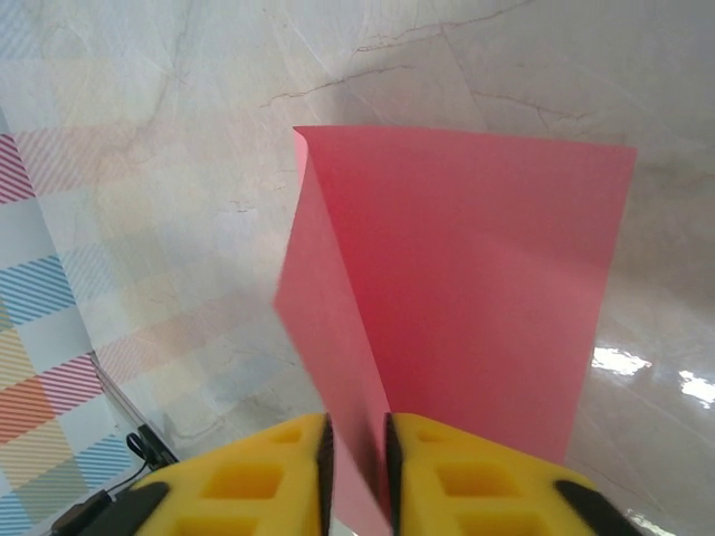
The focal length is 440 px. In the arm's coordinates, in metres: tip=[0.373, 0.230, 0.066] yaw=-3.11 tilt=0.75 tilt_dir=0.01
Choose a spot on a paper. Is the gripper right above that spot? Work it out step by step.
Paper: at (480, 279)
Going straight down, the gripper lands at: (487, 327)
Offset right in the image: about -0.004 m
Offset up in the image: about 0.015 m
Image right, in the arm's axes = (cos(yaw), sin(yaw)) = (cos(-3.11), sin(-3.11)) = (-1.000, -0.032)
Image up, in the arm's axes = (-sin(yaw), cos(yaw)) = (0.032, -1.000)
Move = offset right * image right + offset up * image up = -0.004 * (-1.000, -0.032) + 0.015 * (0.032, -1.000) = (0.004, -0.015) m
New position = tip + move = (0.373, 0.230) + (0.004, -0.015) = (0.377, 0.215) m
Distance to move = sqrt(0.004^2 + (-0.015)^2) = 0.016 m
Lined up (within 0.02 m)? 0.016 < 0.02, so yes
